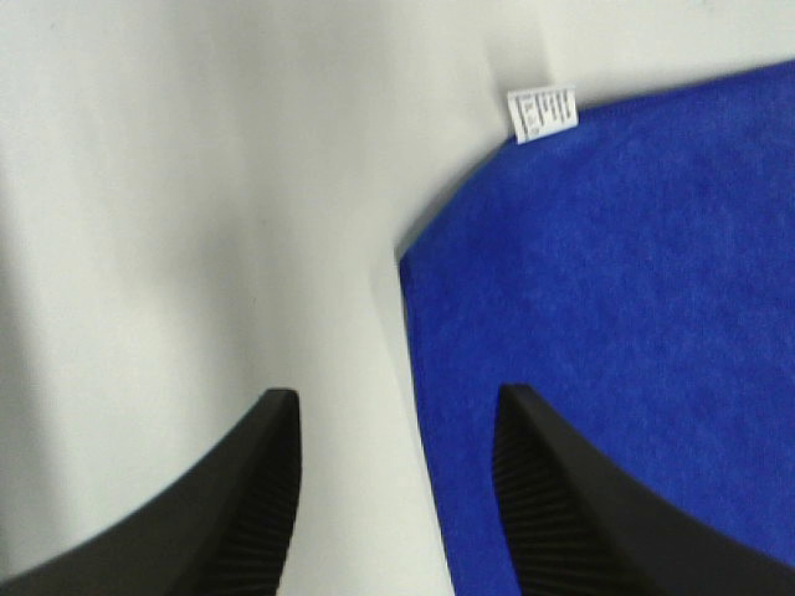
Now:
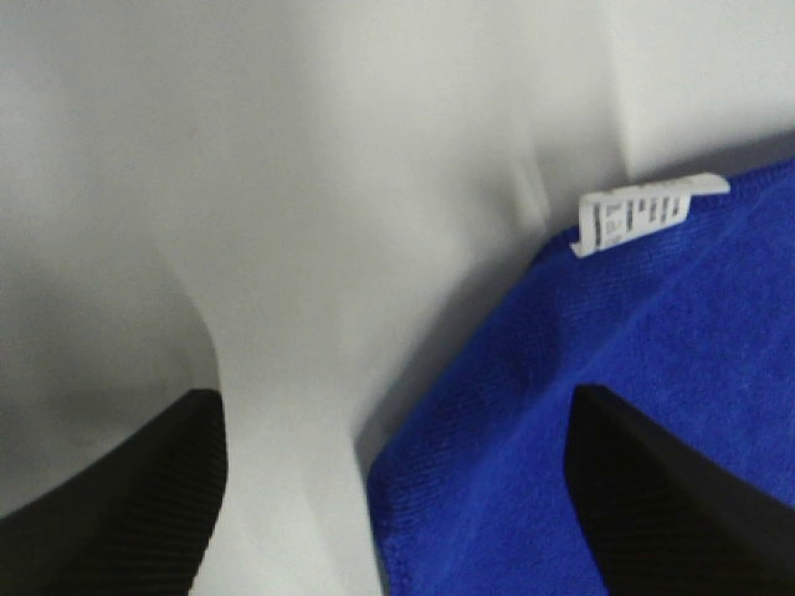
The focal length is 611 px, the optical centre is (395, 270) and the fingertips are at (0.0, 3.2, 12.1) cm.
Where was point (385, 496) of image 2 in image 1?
[408, 270]
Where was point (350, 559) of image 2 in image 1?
[392, 329]
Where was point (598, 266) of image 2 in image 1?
[529, 149]
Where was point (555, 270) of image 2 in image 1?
[506, 154]
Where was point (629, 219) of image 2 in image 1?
[540, 115]
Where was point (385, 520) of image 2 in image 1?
[409, 286]
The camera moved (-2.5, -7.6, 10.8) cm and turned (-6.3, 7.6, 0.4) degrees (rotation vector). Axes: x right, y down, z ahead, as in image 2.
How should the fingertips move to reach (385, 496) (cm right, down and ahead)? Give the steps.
In image 1: (408, 270)
Lens distortion: small
Corrected for the turn = (408, 270) rotated by (6.3, -7.6, -0.4) degrees = (326, 202)
Disparity in y = 202 − 496 = -294 px
Pixels from centre = 202 − 270 = -68 px
Depth = (focal length × move down − pixels from centre × move ahead) ÷ disparity = (611 × (-7.6) − (-68) × 10.8) ÷ (-294) = (-4643.6 − (-734.4)) ÷ (-294) = -3909.2 ÷ (-294) = 13.3 cm
Right of the camera = (x − centre x) × depth ÷ focal length = (385 − 395) × 13.3 ÷ 611 = -0.2 cm
Down from the camera = (y − centre y) × depth ÷ focal length = (496 − 270) × 13.3 ÷ 611 = 4.9 cm
From the fingertips = (right, down, depth) − fingertips = (-0.2, 4.9, 13.3) − (0.0, 3.2, 12.1) = (-0.2, 1.7, 1.2) cm
Would the fingertips close on that exact spot? no
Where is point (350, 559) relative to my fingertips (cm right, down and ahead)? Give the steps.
In image 1: (392, 329)
Lens distortion: small
Corrected for the turn = (392, 329) rotated by (6.3, -7.6, -0.4) degrees = (311, 262)
Disparity in y = 262 − 559 = -297 px
Pixels from centre = 262 − 270 = -8 px
Depth = (focal length × move down − pixels from centre × move ahead) ÷ disparity = (611 × (-7.6) − (-8) × 10.8) ÷ (-297) = (-4643.6 − (-86.4)) ÷ (-297) = -4557.2 ÷ (-297) = 15.3 cm
Right of the camera = (x − centre x) × depth ÷ focal length = (350 − 395) × 15.3 ÷ 611 = -1.1 cm
Down from the camera = (y − centre y) × depth ÷ focal length = (559 − 270) × 15.3 ÷ 611 = 7.2 cm
From the fingertips = (right, down, depth) − fingertips = (-1.1, 7.2, 15.3) − (0.0, 3.2, 12.1) = (-1.1, 4.0, 3.2) cm
Would the fingertips close on that exact spot? no
